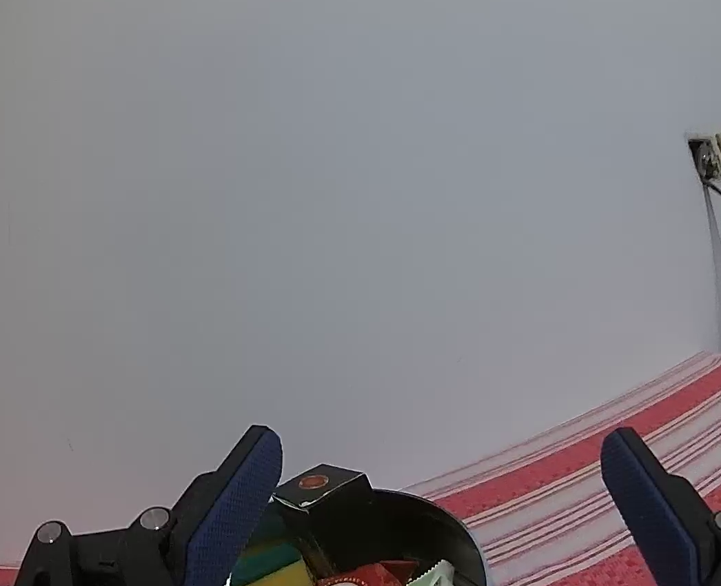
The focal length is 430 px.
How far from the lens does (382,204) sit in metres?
0.424

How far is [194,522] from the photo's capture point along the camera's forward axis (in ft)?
0.227

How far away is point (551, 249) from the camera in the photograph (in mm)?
442

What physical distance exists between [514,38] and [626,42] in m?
0.206

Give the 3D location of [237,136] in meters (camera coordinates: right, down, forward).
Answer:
(-0.133, -0.160, 0.409)

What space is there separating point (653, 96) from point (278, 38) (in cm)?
51.9

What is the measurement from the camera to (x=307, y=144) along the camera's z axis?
0.416m

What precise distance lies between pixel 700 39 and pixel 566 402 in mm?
706

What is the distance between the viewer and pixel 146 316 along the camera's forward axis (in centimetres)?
40.1

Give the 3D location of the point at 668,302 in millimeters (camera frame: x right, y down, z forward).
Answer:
(409, 10, 459)

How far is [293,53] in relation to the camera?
1.355 feet

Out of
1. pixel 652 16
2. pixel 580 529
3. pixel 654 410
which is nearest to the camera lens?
pixel 580 529

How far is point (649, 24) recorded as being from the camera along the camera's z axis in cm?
46.8

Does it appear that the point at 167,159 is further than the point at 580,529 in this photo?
Yes

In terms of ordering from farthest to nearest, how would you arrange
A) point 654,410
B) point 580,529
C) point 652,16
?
point 652,16
point 654,410
point 580,529

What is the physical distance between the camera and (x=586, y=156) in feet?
1.471

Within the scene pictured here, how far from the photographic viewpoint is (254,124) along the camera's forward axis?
410 millimetres

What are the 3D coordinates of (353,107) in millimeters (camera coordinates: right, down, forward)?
(-14, -195, 420)

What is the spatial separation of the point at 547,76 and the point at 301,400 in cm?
47.6

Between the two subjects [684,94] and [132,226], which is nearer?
[132,226]

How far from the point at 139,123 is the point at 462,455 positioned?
0.510 meters

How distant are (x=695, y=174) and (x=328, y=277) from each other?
550mm
